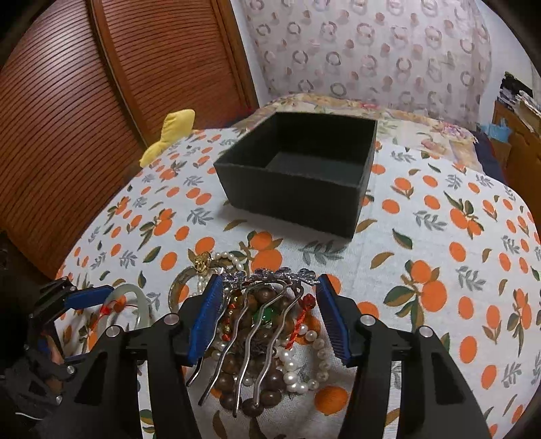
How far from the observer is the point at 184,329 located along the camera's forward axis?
0.071m

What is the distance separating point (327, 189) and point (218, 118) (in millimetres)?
1124

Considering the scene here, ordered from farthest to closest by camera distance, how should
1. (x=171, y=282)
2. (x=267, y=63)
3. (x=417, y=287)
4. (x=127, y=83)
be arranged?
(x=267, y=63) > (x=127, y=83) > (x=171, y=282) > (x=417, y=287)

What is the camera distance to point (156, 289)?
0.567 feet

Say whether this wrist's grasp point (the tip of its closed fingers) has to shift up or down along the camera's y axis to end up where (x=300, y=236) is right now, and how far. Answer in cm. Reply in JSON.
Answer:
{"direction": "up", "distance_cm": 2.9}

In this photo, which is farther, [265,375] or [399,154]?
[399,154]

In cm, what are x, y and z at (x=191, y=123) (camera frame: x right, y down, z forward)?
(-24.8, -33.3, 57.3)

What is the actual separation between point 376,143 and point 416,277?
20.5cm

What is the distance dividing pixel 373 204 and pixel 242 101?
4.200ft

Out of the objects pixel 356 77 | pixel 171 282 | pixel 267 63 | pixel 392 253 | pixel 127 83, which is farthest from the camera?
pixel 267 63

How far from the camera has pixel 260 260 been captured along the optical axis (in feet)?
0.565

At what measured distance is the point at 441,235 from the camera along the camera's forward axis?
0.473ft

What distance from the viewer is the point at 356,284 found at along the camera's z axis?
0.141 meters

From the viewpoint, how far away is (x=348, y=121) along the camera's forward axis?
19.9cm

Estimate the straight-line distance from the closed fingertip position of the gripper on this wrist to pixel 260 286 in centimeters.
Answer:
1.0

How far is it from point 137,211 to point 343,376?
318 mm

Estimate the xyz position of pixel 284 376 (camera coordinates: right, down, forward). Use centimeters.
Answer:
(0.9, 8.3, 9.5)

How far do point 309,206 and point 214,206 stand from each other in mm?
117

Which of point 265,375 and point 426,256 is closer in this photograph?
point 265,375

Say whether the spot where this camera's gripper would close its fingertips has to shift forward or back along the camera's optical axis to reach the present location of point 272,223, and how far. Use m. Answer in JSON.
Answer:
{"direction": "forward", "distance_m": 0.067}

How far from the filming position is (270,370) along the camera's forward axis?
98 millimetres

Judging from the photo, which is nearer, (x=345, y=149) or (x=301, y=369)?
(x=301, y=369)

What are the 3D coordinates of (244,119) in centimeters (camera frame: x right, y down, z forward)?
(-13.9, -60.7, 105.2)

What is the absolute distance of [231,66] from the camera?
960 mm

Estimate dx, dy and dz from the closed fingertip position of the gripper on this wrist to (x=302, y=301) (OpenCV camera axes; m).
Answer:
(0.022, 0.013, 0.006)

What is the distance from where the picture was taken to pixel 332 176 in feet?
0.727

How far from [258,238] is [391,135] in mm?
944
